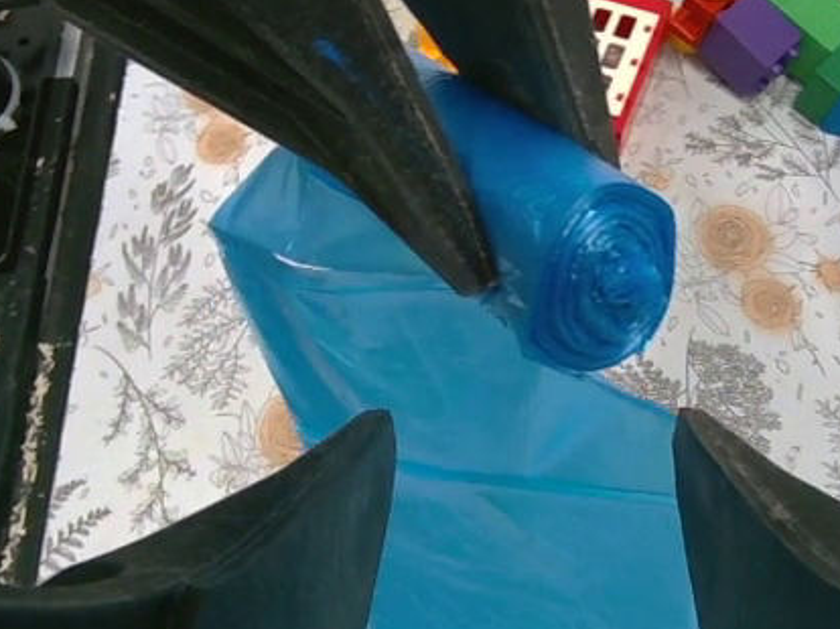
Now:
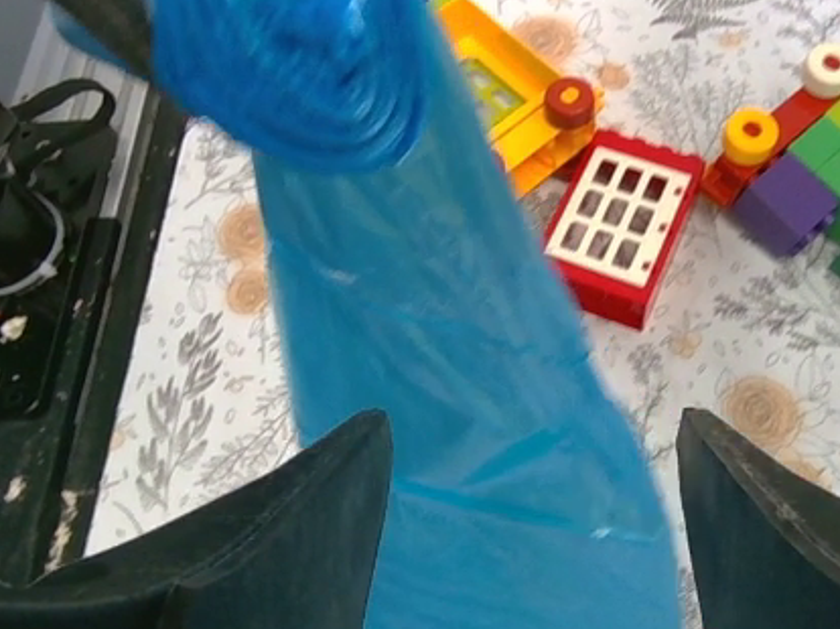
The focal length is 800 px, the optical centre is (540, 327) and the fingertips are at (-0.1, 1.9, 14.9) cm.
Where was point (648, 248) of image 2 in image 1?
[621, 81]
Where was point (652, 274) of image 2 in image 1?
[625, 108]
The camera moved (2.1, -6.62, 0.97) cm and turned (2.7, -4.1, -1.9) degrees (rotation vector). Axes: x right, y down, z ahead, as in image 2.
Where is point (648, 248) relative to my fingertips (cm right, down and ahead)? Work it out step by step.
Same point in image 1: (621, 81)
Lens distortion: small
Corrected for the turn = (621, 81) rotated by (-2.7, 4.1, 1.9) degrees = (685, 123)
Parallax in y = 123 − 248 = -125 px
Pixels from centre = 123 − 327 = -204 px
Depth = (focal length × move down − pixels from centre × move ahead) ÷ parallax = (800 × (-6.62) − (-204) × 0.97) ÷ (-125) = (-5296 − (-197.88)) ÷ (-125) = -5098.12 ÷ (-125) = 40.8 cm
Right of the camera = (x − centre x) × depth ÷ focal length = (648 − 540) × 40.8 ÷ 800 = 5.5 cm
Down from the camera = (y − centre y) × depth ÷ focal length = (248 − 327) × 40.8 ÷ 800 = -4.0 cm
From the fingertips = (right, down, depth) − fingertips = (5.5, -4.0, 40.8) − (-0.1, 1.9, 14.9) = (5.6, -5.9, 25.9) cm
If I closed now, would that point be between the fingertips? no
